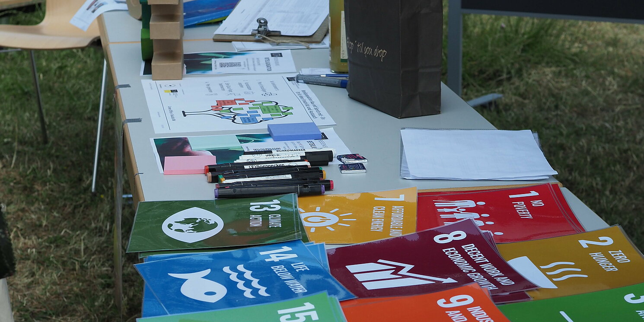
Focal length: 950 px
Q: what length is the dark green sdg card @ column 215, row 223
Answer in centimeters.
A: 18.6 cm.
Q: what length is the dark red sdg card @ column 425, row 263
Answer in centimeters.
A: 21.2 cm.
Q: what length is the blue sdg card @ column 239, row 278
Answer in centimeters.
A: 19.9 cm.
